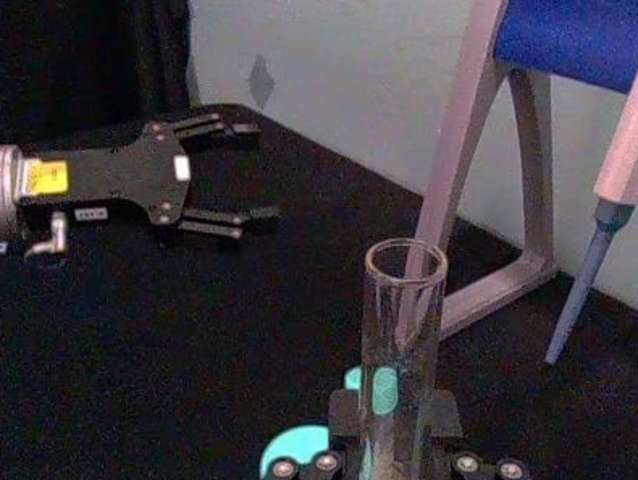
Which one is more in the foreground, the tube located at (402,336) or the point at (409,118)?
The tube located at (402,336)
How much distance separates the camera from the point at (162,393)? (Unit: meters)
0.425 m
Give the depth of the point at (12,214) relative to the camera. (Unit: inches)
14.7 in
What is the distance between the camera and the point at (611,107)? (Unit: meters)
0.452 m
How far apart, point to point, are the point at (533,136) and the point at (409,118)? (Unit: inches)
8.8 in
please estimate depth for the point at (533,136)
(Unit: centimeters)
43.7 cm
